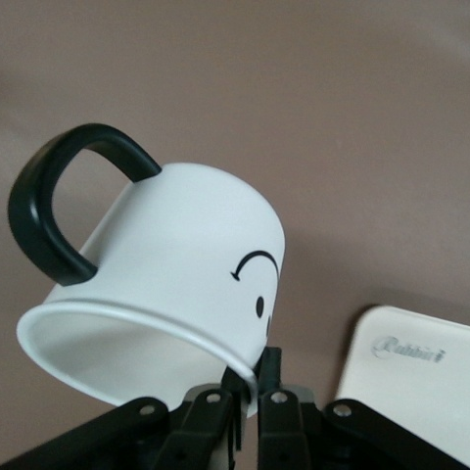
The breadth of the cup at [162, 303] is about 0.099 m.
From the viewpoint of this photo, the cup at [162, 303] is 0.129 m away.
